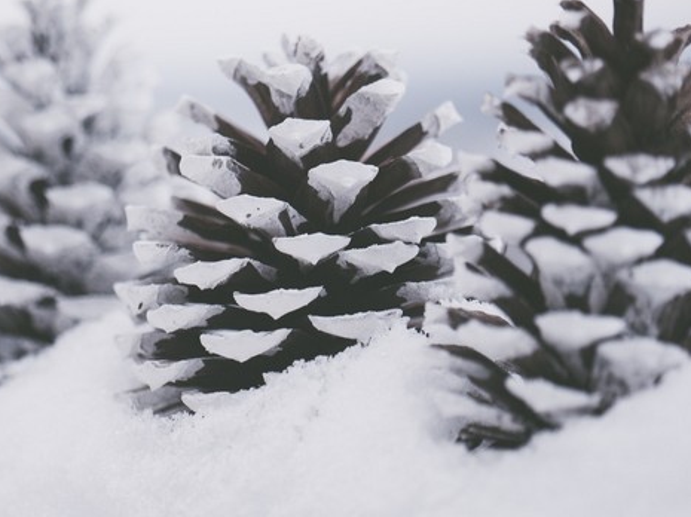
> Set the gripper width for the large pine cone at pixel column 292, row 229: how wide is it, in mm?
I'd say 76 millimeters.
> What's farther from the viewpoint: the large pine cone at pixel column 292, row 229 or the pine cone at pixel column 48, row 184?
Probably the pine cone.
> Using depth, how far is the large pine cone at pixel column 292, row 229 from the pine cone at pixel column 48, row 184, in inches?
3.4 inches or so.
